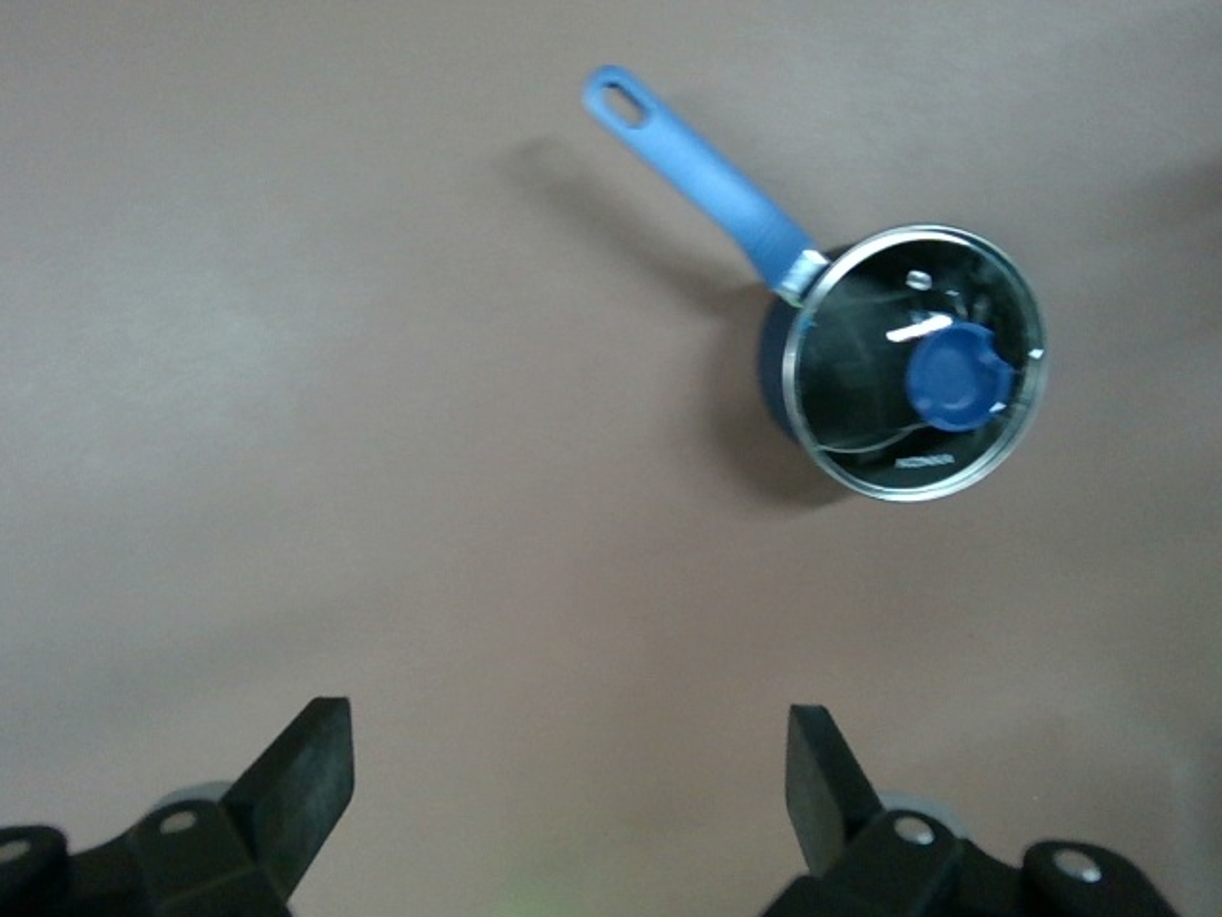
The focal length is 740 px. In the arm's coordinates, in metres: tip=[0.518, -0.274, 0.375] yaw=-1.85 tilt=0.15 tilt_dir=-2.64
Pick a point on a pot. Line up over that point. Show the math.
Pot: pixel (917, 383)
Going straight down, the gripper lands at: (546, 453)
Gap right in the picture ~ 0.212 m
Gap up in the picture ~ 0.054 m
Picture right, in the arm's axes = (cos(yaw), sin(yaw)) = (cos(-1.85), sin(-1.85)) = (-0.276, -0.961)
Picture up, in the arm's axes = (-sin(yaw), cos(yaw)) = (0.961, -0.276)
Move = gap right * picture right + gap up * picture up = 0.212 * (-0.276, -0.961) + 0.054 * (0.961, -0.276) = (-0.007, -0.219) m
New position = tip + move = (0.518, -0.274) + (-0.007, -0.219) = (0.511, -0.493) m
Length of the move = sqrt((-0.007)**2 + (-0.219)**2) = 0.219 m
Lined up before moving (within 0.02 m)? 0.219 >= 0.02, so no
